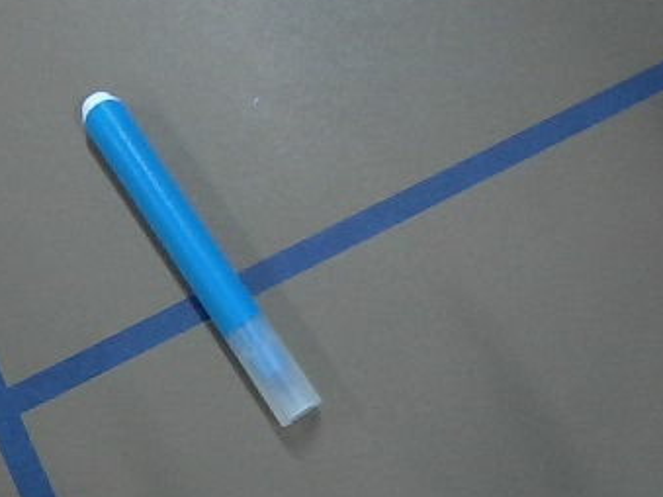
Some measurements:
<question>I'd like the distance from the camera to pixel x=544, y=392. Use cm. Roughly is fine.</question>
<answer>The depth is 31cm.</answer>
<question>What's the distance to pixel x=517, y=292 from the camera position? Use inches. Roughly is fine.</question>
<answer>It's roughly 12in from the lens.</answer>
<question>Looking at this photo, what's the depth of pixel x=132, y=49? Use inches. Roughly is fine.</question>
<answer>Close to 13in.</answer>
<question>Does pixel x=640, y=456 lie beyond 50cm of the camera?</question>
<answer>no</answer>
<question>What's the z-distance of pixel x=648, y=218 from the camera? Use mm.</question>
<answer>Close to 327mm.</answer>
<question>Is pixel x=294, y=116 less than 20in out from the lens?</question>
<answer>yes</answer>
